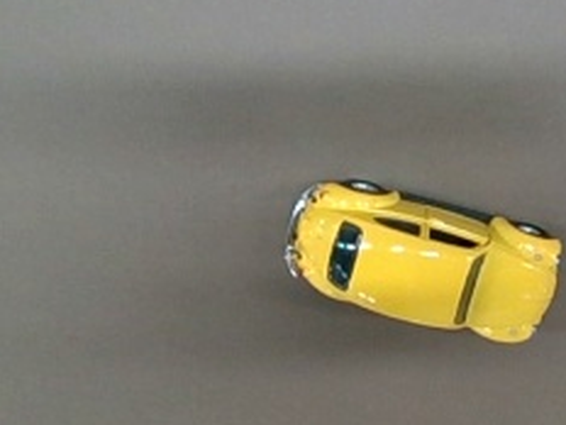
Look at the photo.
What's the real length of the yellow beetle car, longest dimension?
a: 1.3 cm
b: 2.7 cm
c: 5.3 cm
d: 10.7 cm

d: 10.7 cm

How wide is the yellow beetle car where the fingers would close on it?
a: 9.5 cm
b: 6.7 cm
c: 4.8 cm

c: 4.8 cm

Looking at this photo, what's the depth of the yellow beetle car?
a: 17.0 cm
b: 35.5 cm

b: 35.5 cm

